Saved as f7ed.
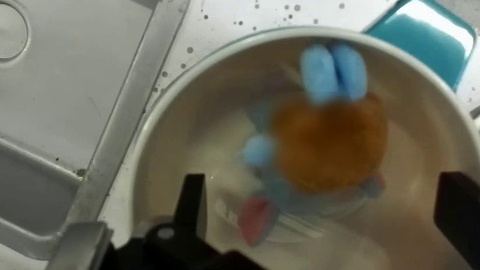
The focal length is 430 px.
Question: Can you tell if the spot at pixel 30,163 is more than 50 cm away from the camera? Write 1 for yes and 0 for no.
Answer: 0

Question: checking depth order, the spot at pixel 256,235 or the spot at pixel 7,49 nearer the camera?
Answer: Closer: the spot at pixel 256,235

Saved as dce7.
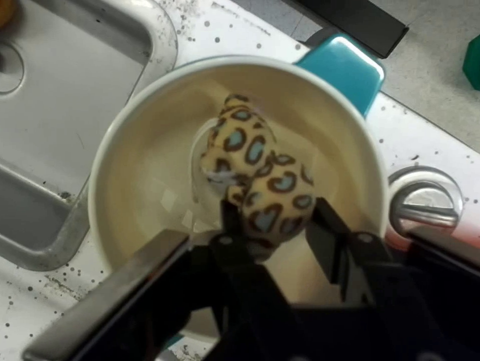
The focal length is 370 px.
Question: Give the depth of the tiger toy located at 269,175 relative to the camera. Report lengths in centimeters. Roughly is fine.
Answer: That's 15 cm.

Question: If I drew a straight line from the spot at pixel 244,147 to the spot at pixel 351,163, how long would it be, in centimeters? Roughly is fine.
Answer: Somewhere around 5 cm.

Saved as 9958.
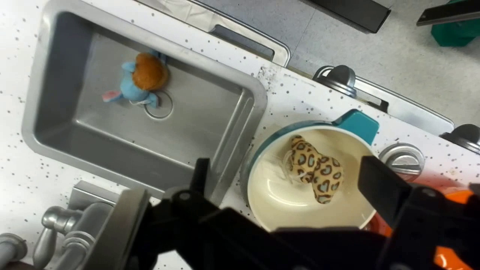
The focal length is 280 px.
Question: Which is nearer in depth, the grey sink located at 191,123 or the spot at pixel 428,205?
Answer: Pretty sure it's the spot at pixel 428,205.

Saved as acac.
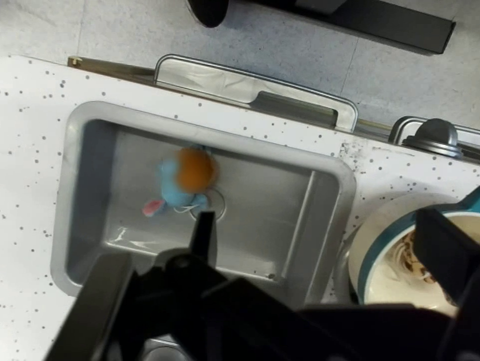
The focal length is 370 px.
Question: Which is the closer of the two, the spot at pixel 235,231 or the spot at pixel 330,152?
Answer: The spot at pixel 330,152 sits closer.

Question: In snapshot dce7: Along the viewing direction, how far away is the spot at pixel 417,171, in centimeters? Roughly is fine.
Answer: 23 cm, roughly.

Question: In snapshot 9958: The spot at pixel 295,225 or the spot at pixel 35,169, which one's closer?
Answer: The closer one is the spot at pixel 295,225.

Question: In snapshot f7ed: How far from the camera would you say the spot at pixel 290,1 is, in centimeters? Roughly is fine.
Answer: Depth: 21 cm.

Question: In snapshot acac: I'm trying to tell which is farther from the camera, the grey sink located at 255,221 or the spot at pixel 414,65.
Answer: Looks like the spot at pixel 414,65.

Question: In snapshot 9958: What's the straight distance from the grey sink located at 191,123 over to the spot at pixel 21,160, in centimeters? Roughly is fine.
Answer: 21 cm

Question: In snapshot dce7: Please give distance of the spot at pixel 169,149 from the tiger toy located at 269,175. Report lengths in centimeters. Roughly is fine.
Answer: Looks like 6 cm.

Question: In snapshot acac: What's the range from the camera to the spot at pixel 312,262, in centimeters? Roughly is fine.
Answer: It's roughly 34 cm from the lens.

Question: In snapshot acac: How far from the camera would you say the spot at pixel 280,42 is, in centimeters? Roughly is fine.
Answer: The spot at pixel 280,42 sits about 83 cm away.

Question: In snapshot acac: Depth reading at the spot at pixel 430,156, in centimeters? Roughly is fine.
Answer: The camera is 31 cm from the spot at pixel 430,156.

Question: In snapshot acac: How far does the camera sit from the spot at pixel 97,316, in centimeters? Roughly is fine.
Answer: Looks like 9 cm.

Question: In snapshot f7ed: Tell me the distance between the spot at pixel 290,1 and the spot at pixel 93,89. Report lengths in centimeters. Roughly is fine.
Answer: It comes to 16 cm.

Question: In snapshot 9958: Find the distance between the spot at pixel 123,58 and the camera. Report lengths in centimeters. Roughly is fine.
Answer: Depth: 36 cm.

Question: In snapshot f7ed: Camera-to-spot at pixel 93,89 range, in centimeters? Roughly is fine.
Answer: The depth is 29 cm.

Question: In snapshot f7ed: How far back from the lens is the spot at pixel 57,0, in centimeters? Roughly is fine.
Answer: Maybe 29 cm.

